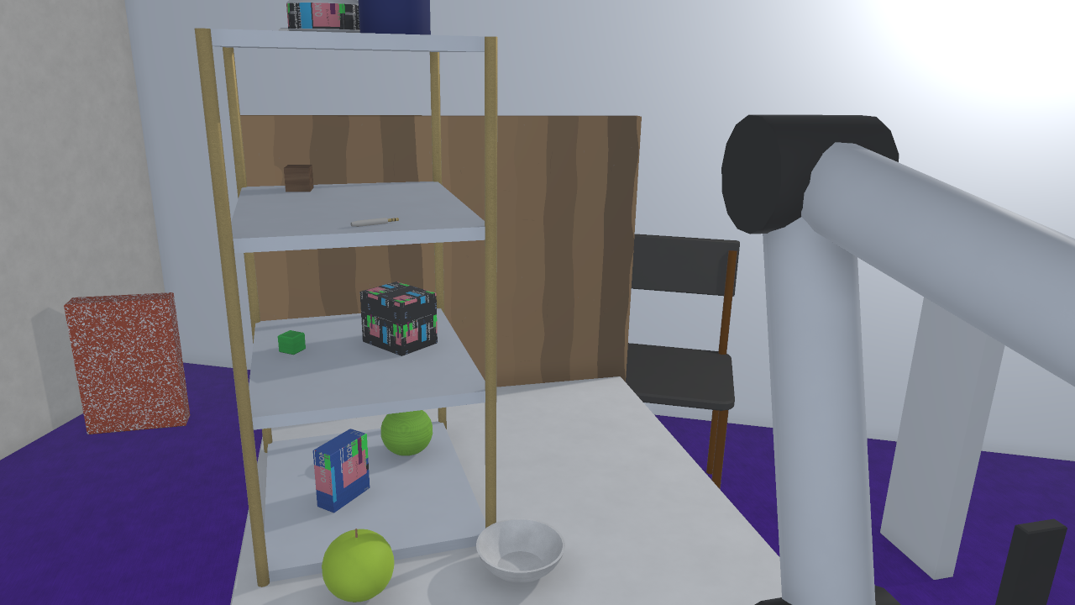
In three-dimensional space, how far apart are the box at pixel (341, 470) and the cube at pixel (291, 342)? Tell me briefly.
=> Looks like 0.2 meters.
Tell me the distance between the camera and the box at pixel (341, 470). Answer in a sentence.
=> I'd say 1.0 meters.
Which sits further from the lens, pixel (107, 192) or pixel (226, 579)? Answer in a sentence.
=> I think pixel (107, 192).
